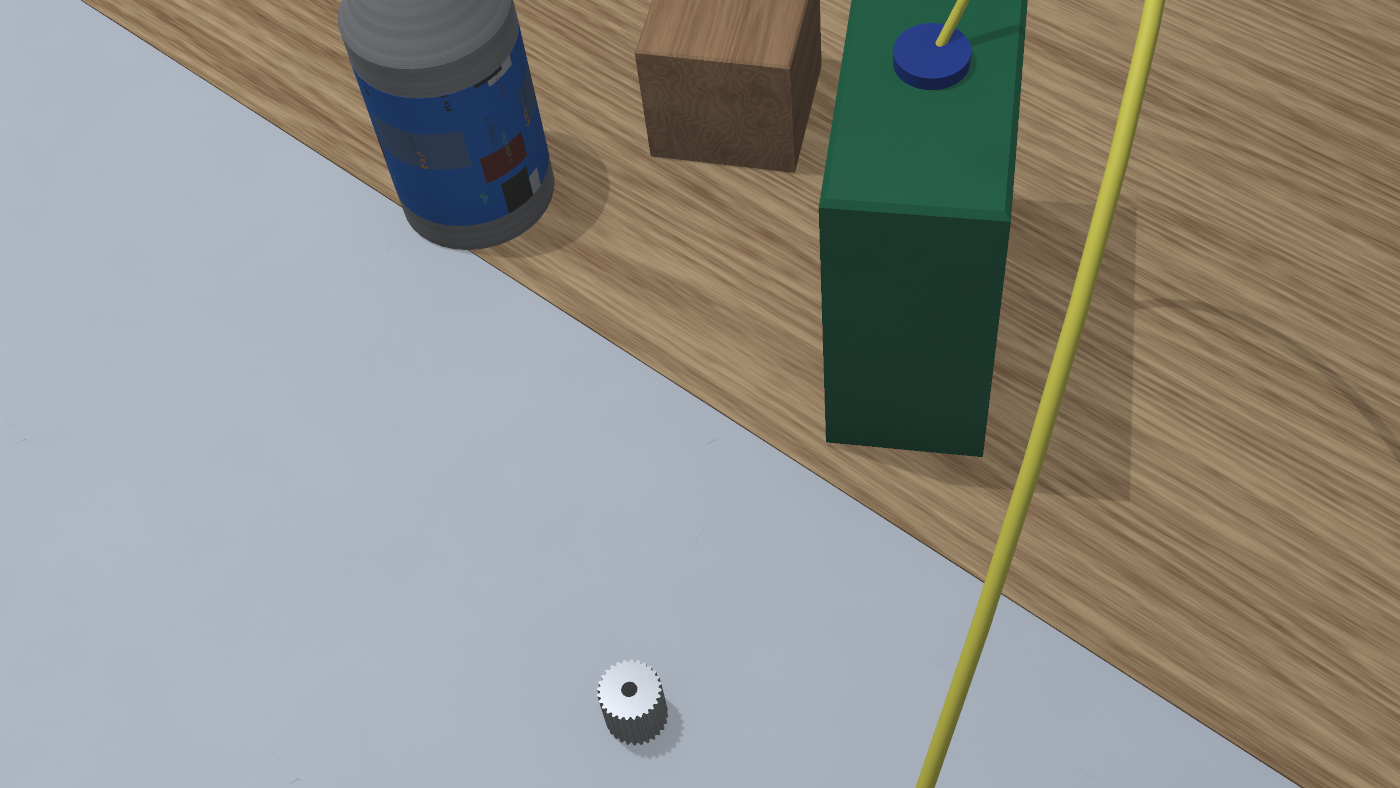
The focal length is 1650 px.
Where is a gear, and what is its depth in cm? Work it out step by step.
Position in the image: (632, 702)
Opposite edges: (621, 664), (643, 740)
Span in pixels = √((643 - 621)² + (740 - 664)²) = 79 px
True span ≈ 2.6 cm
Distance from the camera = focal length × true span / span in pixels = 1650 × 2.6 / 79 = 54.3 cm
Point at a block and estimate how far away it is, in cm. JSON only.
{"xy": [729, 79], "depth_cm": 62.4}
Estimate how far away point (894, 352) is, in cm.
53.5
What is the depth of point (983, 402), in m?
0.55
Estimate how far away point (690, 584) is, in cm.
56.4
